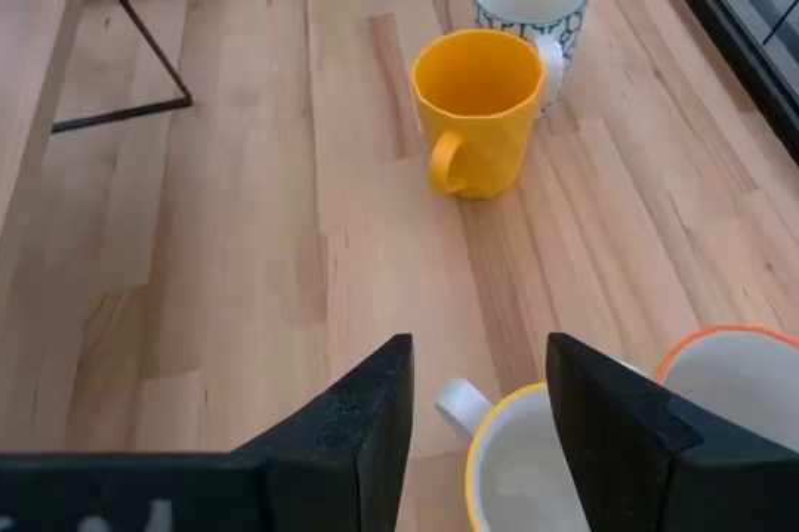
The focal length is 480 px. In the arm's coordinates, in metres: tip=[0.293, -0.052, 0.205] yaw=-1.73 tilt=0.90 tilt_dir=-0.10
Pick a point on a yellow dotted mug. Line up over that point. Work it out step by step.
Yellow dotted mug: at (481, 73)
Spot straight below the gripper: (489, 443)
Offset right in the image ≈ 0.006 m
Offset up in the image ≈ 0.270 m
Image right, in the arm's axes = (cos(yaw), sin(yaw)) = (cos(-1.73), sin(-1.73)) = (-0.159, -0.987)
Image up, in the arm's axes = (-sin(yaw), cos(yaw)) = (0.987, -0.159)
Move = offset right × image right + offset up × image up = 0.006 × (-0.159, -0.987) + 0.270 × (0.987, -0.159) = (0.266, -0.049) m
Target = tip + move = (0.293, -0.052) + (0.266, -0.049) = (0.559, -0.101) m
Distance to move = √(0.266² + (-0.049)²) = 0.270 m
Lined up before moving (within 0.02 m)? 0.270 ≥ 0.02, so no
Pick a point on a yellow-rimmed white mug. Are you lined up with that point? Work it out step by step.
Yellow-rimmed white mug: at (521, 494)
Spot straight below the gripper: (489, 443)
Offset right in the image ≈ 0.016 m
Offset up in the image ≈ -0.014 m
Image right, in the arm's axes = (cos(yaw), sin(yaw)) = (cos(-1.73), sin(-1.73)) = (-0.159, -0.987)
Image up, in the arm's axes = (-sin(yaw), cos(yaw)) = (0.987, -0.159)
Move = offset right × image right + offset up × image up = 0.016 × (-0.159, -0.987) + (-0.014) × (0.987, -0.159) = (-0.016, -0.014) m
Target = tip + move = (0.293, -0.052) + (-0.016, -0.014) = (0.277, -0.066) m
Distance to move = √((-0.016)² + (-0.014)²) = 0.021 m
Lined up (within 0.02 m)? 0.021 ≥ 0.02, so no
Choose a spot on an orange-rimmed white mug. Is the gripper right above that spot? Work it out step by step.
Orange-rimmed white mug: at (737, 368)
Spot straight below the gripper: (489, 443)
Offset right in the image ≈ 0.120 m
Offset up in the image ≈ 0.035 m
Image right, in the arm's axes = (cos(yaw), sin(yaw)) = (cos(-1.73), sin(-1.73)) = (-0.159, -0.987)
Image up, in the arm's axes = (-sin(yaw), cos(yaw)) = (0.987, -0.159)
Move = offset right × image right + offset up × image up = 0.120 × (-0.159, -0.987) + 0.035 × (0.987, -0.159) = (0.015, -0.124) m
Target = tip + move = (0.293, -0.052) + (0.015, -0.124) = (0.308, -0.176) m
Distance to move = √(0.015² + (-0.124)²) = 0.125 m
Lined up (within 0.02 m)? 0.125 ≥ 0.02, so no
